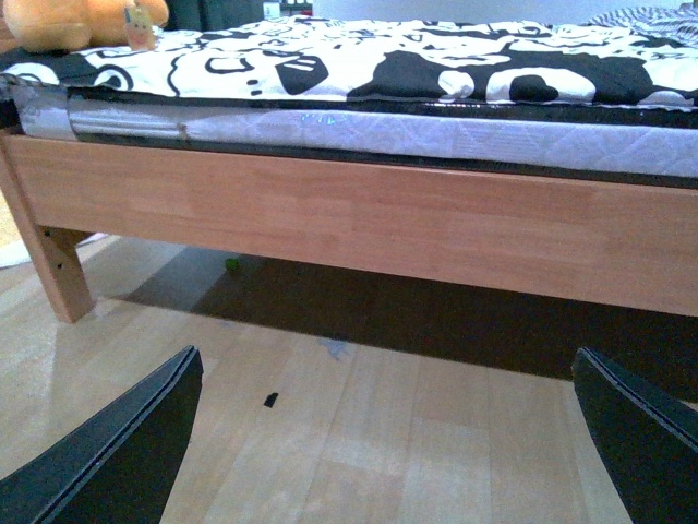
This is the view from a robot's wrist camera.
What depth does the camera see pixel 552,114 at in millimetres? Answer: 536 millimetres
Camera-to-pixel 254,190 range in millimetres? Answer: 679 millimetres
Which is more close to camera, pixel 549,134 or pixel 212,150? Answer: pixel 549,134
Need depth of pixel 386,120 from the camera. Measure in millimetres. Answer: 588 millimetres
